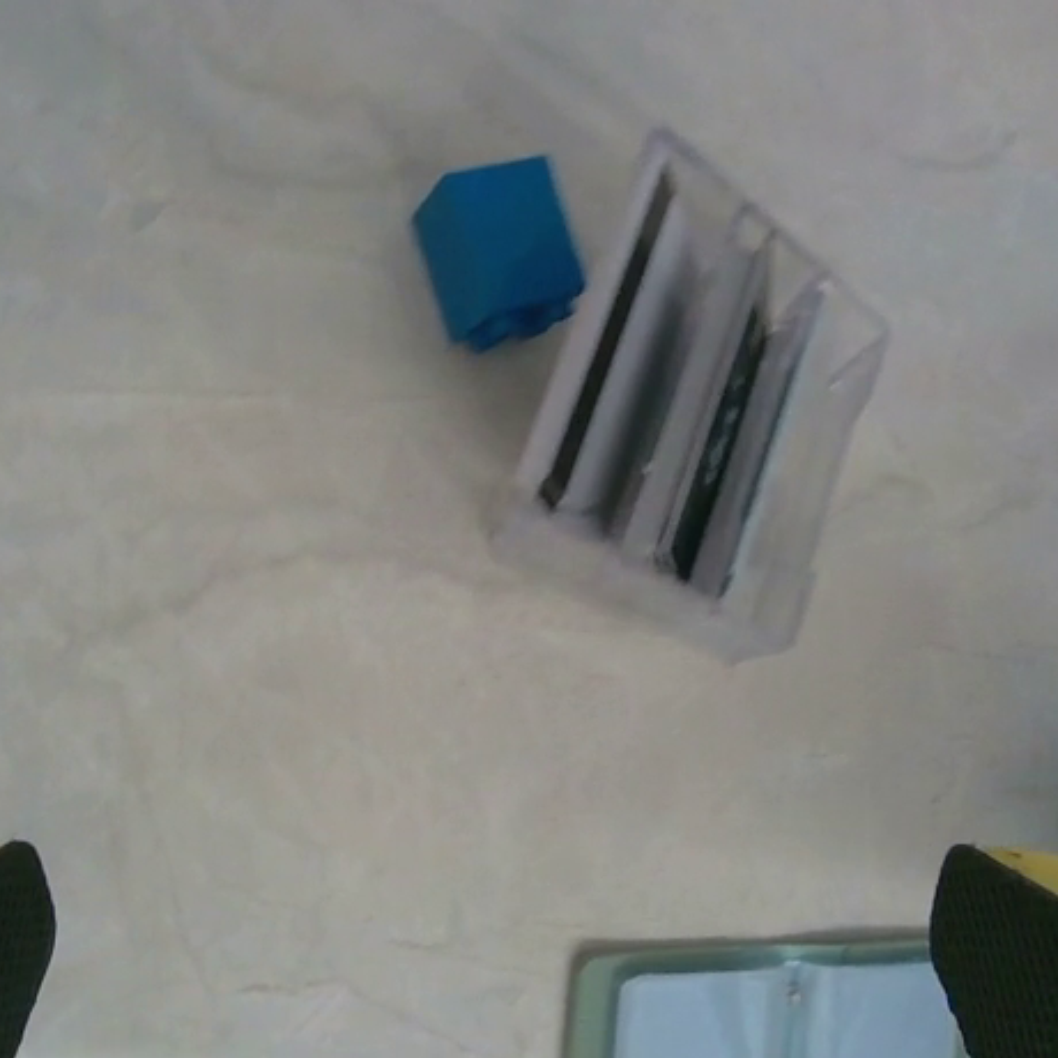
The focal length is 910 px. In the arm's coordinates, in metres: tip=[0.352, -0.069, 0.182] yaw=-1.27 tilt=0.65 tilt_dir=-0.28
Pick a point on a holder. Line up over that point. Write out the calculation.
Holder: pixel (773, 1022)
Where the gripper would land: (253, 732)
Offset right in the picture ≈ 0.164 m
Offset up in the picture ≈ -0.100 m
Picture right, in the arm's axes = (cos(yaw), sin(yaw)) = (cos(-1.27), sin(-1.27)) = (0.296, -0.955)
Picture up, in the arm's axes = (-sin(yaw), cos(yaw)) = (0.955, 0.296)
Move = offset right * picture right + offset up * picture up = 0.164 * (0.296, -0.955) + (-0.100) * (0.955, 0.296) = (-0.047, -0.186) m
Target = tip + move = (0.352, -0.069) + (-0.047, -0.186) = (0.305, -0.255) m
Length of the move = sqrt((-0.047)^2 + (-0.186)^2) = 0.192 m
Lined up already (within 0.02 m)? 0.192 >= 0.02, so no
